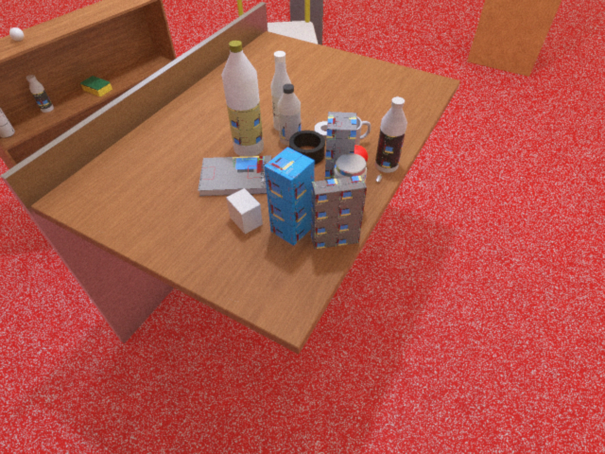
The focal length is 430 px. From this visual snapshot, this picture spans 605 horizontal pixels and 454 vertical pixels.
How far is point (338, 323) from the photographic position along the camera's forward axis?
68.17 inches

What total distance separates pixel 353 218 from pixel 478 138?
188.3 cm

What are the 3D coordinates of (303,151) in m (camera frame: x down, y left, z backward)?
(-0.204, -0.004, -1.162)

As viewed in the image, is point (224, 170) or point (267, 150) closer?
point (224, 170)

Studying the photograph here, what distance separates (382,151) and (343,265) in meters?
0.349

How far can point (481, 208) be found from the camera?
2.138 m

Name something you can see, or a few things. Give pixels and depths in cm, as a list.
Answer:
- block (244, 210): 98.8 cm
- bottle (243, 102): 109.0 cm
- box (337, 211): 91.5 cm

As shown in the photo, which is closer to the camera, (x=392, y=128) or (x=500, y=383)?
(x=392, y=128)

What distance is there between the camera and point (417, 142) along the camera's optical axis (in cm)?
126.0

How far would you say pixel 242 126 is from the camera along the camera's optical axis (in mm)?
1144

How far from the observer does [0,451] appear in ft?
4.697

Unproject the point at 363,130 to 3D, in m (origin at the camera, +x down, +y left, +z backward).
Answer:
(-0.295, -0.186, -1.302)

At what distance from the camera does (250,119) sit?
1134 millimetres

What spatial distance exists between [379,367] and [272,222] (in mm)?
885

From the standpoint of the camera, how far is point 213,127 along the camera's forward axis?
4.326 ft

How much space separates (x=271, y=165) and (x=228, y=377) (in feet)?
3.310

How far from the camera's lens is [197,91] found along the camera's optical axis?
145.2 centimetres

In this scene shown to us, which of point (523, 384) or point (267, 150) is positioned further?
point (523, 384)
